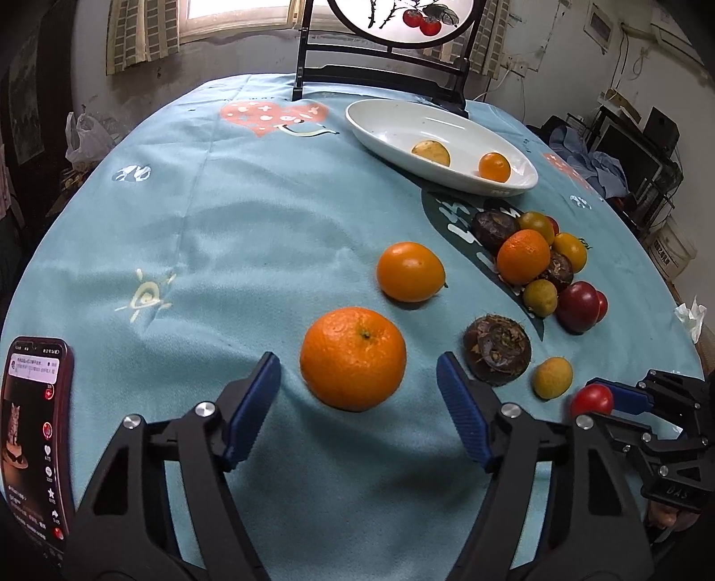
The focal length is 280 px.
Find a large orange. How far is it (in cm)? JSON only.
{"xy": [353, 358], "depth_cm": 10.0}
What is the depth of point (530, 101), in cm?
100.0
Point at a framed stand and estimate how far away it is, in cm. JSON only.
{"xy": [380, 54], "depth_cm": 40.2}
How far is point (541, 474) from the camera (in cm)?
9.4
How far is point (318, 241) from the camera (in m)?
0.18
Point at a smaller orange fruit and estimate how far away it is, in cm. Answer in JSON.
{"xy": [410, 271], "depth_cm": 14.5}
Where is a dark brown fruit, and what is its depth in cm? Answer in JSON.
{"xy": [497, 350], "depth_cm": 13.0}
